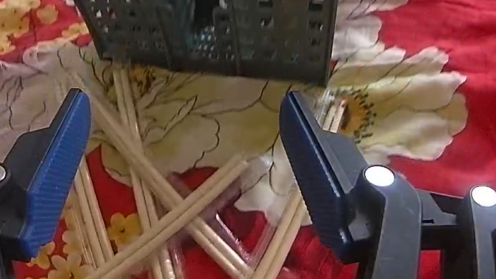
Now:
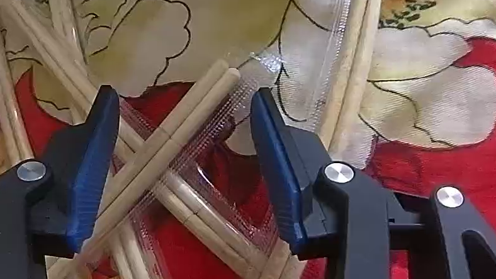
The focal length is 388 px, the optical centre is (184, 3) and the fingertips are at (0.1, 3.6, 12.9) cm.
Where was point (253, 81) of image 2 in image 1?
[256, 170]
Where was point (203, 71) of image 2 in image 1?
[225, 161]
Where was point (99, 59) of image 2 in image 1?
[155, 147]
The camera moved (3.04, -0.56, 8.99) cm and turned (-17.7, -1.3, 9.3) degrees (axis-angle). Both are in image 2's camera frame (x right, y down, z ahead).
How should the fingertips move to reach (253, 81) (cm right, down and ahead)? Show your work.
In image 1: (256, 170)
Lens distortion: too large to triangulate
Depth ~ 12.9 cm
Right of the camera ~ 2.4 cm
Down from the camera ~ 2.7 cm
Offset = (right, down, depth) - fingertips = (2.4, 2.7, 12.9) - (0.1, 3.6, 12.9) = (2.3, -0.9, 0.0) cm
If I closed now, would that point be between the fingertips? maybe
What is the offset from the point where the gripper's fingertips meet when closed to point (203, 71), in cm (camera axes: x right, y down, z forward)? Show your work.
In image 1: (225, 161)
Lens distortion: too large to triangulate
Depth ~ 13.6 cm
Right of the camera = (x - centre x) * depth / focal length = (203 - 184) * 13.6 / 388 = 0.7 cm
Down from the camera = (y - centre y) * depth / focal length = (71 - 3) * 13.6 / 388 = 2.4 cm
Offset = (right, down, depth) - fingertips = (0.7, 2.4, 13.6) - (0.1, 3.6, 12.9) = (0.6, -1.2, 0.7) cm
If I closed now, would that point be between the fingertips? maybe
